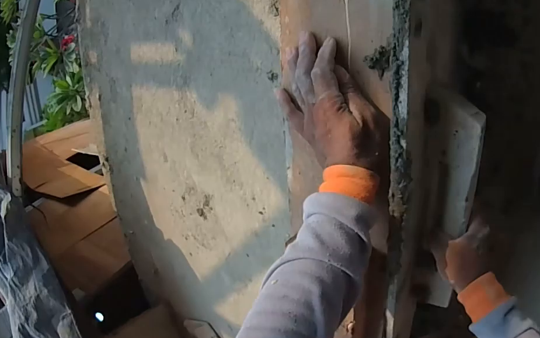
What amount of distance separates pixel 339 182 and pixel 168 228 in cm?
61.0

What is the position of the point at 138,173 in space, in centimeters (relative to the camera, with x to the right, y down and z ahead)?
(-31.9, 0.2, 83.5)

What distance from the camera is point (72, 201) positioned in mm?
1618

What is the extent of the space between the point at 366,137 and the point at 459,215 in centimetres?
15.3

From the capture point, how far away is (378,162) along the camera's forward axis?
1.095 feet

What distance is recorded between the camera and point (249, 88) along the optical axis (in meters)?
0.548

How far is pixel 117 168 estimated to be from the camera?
90.0cm

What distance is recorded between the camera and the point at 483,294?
1.124 ft

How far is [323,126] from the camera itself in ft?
1.094

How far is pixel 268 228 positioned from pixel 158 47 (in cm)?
40.1

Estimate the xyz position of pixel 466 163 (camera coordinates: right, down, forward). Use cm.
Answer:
(20.1, -1.1, 33.4)

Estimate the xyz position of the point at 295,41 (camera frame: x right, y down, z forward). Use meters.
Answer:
(0.023, -0.139, 0.374)

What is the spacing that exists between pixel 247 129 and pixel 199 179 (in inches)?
6.96

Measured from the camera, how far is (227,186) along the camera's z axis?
656 mm

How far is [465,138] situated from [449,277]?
0.167 meters

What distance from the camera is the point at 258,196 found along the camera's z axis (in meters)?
0.618

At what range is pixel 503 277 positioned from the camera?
673mm
